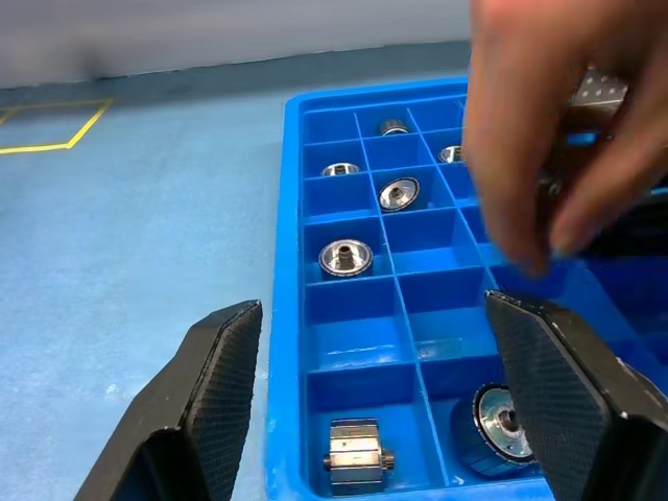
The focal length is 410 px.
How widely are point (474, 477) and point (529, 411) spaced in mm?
114

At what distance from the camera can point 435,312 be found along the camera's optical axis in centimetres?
24.8

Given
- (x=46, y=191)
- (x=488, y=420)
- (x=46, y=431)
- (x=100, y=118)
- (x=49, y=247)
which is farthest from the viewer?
(x=100, y=118)

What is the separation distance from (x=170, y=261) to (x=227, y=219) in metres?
0.061

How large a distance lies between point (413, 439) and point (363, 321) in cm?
7.3

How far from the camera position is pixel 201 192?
1.295ft

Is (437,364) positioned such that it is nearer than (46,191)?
Yes

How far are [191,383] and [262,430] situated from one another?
0.161 meters

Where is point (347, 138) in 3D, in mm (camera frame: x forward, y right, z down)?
(405, 13, -114)

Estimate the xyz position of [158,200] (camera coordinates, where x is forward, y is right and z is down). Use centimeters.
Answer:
(39.1, -16.8, -5.1)

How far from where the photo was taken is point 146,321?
279mm

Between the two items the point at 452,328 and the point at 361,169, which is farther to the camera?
the point at 361,169

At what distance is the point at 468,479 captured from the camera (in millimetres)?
176

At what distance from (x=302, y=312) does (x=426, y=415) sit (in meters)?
0.077

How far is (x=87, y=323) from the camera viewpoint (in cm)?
28.2

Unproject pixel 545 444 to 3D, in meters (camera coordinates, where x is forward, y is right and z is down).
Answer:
(0.078, 0.041, 0.036)

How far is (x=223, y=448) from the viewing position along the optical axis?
7.4cm

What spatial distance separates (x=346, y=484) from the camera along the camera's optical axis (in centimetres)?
17.6

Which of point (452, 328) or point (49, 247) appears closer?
point (452, 328)

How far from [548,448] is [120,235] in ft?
1.188

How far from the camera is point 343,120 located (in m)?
0.400

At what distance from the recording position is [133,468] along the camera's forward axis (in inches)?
2.25

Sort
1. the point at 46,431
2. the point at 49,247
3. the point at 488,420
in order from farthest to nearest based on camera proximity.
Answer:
the point at 49,247 → the point at 46,431 → the point at 488,420
